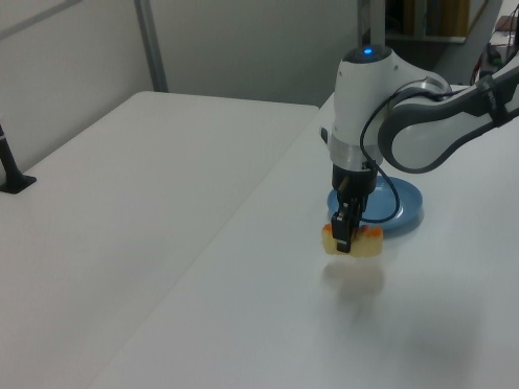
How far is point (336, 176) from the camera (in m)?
1.031
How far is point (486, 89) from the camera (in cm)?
81.4
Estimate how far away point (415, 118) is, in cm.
84.4
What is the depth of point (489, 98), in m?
0.817
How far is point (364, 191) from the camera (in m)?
1.035
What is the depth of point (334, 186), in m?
1.048
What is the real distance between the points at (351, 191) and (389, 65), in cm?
21.6
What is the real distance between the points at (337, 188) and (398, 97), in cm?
19.6
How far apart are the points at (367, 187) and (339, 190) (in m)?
0.046
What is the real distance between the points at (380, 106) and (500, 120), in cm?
18.0
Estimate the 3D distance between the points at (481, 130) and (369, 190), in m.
0.244
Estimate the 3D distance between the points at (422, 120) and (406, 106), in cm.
3.7
